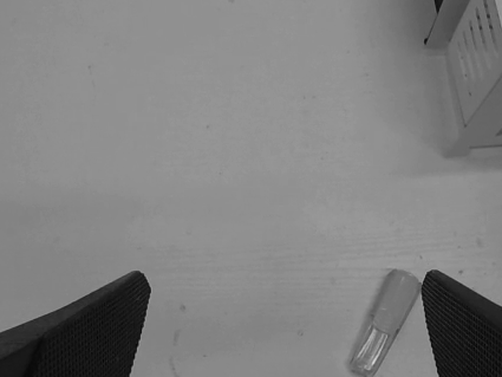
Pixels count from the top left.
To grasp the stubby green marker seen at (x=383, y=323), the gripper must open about 2.6 cm.
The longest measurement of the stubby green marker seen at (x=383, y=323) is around 8.6 cm.
